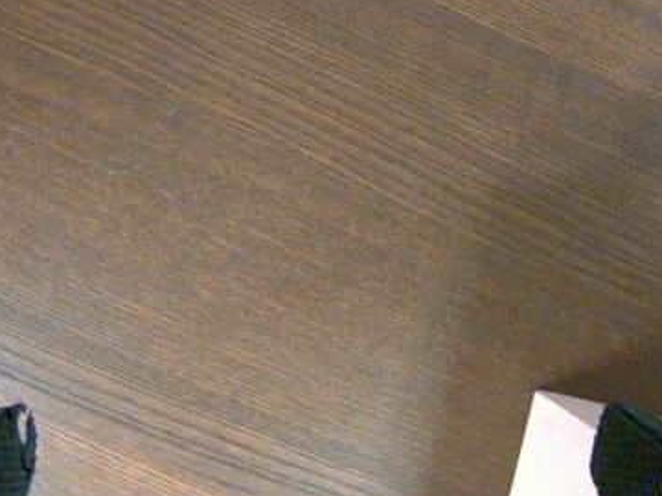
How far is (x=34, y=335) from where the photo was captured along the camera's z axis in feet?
1.004

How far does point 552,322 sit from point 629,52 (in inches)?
5.86

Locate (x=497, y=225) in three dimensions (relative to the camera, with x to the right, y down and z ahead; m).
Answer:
(0.086, -0.012, 0.313)

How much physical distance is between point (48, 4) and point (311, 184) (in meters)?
0.168

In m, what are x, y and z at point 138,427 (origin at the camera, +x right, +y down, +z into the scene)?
(-0.099, 0.092, 0.308)

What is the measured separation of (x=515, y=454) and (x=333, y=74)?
22.0 centimetres

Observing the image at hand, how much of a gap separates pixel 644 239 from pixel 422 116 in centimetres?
13.4

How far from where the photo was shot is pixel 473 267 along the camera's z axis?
31.3cm

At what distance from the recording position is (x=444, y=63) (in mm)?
311

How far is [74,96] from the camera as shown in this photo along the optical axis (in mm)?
305

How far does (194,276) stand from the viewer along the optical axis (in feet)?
1.012

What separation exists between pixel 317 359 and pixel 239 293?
53 millimetres

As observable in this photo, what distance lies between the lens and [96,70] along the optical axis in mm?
306

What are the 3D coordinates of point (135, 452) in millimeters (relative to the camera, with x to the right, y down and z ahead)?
(-101, 106, 309)

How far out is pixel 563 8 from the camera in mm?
313

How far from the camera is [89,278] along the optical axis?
0.307 meters

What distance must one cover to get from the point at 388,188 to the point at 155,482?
0.194 m

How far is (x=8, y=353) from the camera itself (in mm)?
306
